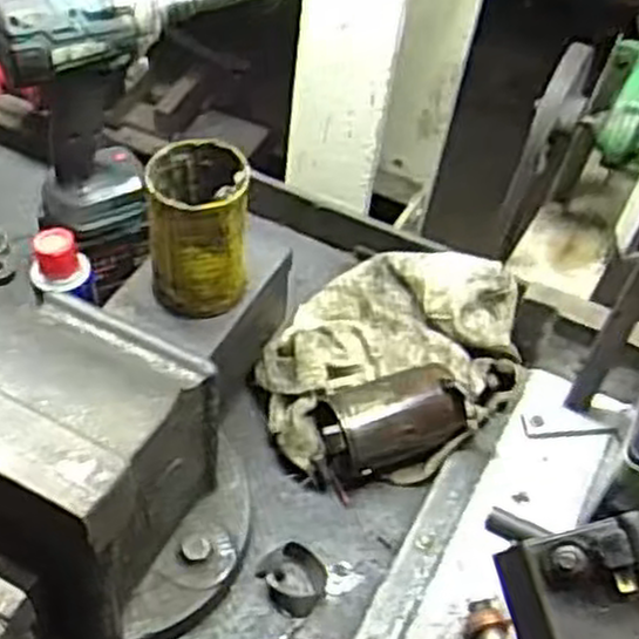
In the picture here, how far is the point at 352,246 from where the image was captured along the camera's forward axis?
99.5 centimetres

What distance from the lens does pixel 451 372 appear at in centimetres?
82.4

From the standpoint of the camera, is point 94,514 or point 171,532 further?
point 171,532

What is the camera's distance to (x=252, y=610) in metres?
0.716

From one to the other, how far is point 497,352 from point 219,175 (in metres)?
0.334

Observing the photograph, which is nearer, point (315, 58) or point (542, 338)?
point (542, 338)

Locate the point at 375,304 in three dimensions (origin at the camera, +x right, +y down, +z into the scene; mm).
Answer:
(54, -12, 936)

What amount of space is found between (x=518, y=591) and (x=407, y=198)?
41.97 inches

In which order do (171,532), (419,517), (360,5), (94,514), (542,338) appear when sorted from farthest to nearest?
(360,5) → (542,338) → (419,517) → (171,532) → (94,514)

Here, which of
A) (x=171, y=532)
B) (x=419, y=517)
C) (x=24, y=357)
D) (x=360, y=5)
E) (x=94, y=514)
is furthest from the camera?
(x=360, y=5)

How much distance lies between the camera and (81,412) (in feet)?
1.695

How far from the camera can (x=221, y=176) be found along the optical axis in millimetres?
702

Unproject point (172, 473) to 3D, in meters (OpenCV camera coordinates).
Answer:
(-0.107, 0.113, 0.645)

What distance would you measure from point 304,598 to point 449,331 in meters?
0.303

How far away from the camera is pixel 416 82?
137.4 centimetres

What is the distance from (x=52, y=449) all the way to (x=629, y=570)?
29.8 cm

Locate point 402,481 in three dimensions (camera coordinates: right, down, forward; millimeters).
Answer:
(74, 149, 820)

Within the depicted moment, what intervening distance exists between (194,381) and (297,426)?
190 millimetres

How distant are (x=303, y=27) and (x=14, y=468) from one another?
67.4cm

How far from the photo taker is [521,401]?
2.793 ft

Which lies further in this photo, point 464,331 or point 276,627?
point 464,331

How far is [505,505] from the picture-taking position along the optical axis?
0.780 meters

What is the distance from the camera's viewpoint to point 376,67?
99.9 centimetres
